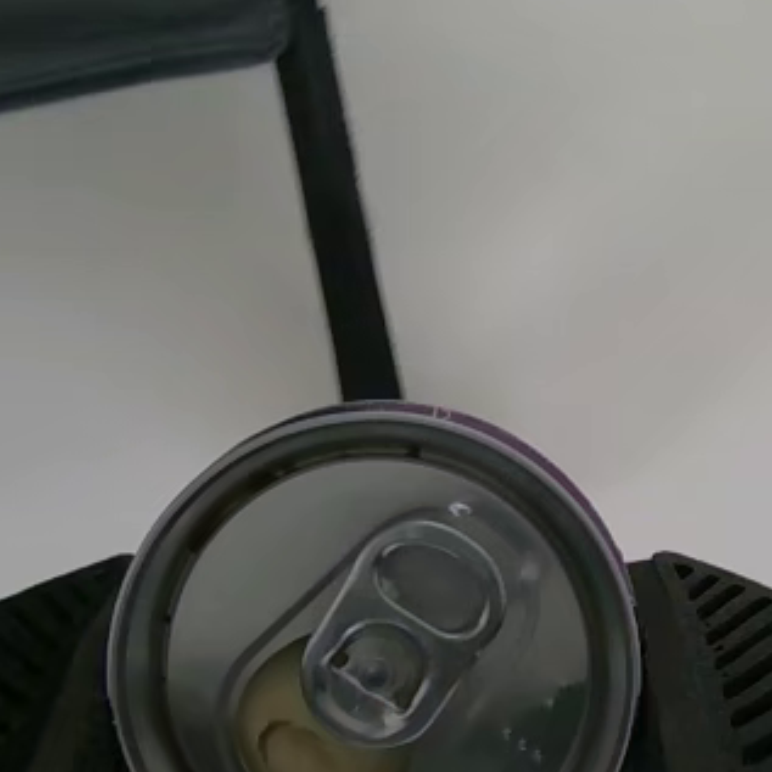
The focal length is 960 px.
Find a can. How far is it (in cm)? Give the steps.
Position in the image: (373, 668)
Opposite edges: (116, 617), (632, 720)
Apparent size = √((632 − 116)² + (720 − 617)²) = 526 px
Physical size ≈ 5.3 cm
Depth = focal length × physical size / apparent size = 960 × 5.3 / 526 = 9.7 cm
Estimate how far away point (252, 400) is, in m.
0.297
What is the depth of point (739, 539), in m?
0.299
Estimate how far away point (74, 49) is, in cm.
28.2
